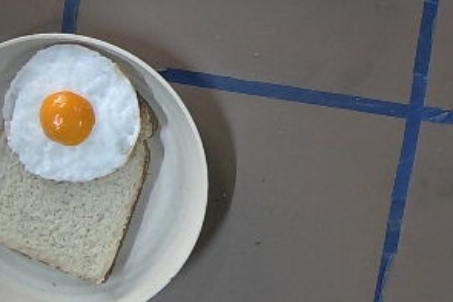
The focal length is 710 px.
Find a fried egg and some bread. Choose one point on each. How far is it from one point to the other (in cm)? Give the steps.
Fried egg: pixel (69, 103), depth ≈ 46.4 cm
Bread: pixel (69, 226), depth ≈ 48.6 cm
Offset in the image plane ≈ 8.5 cm
Depth offset = 48.6 - 46.4 = 2.2 cm
Total distance = √(offset in the image plane² + depth offset²) = √(8.5² + 2.2²) = 8.8 cm
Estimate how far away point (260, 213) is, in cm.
50.4
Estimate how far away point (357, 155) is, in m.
0.499
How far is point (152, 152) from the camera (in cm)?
49.6
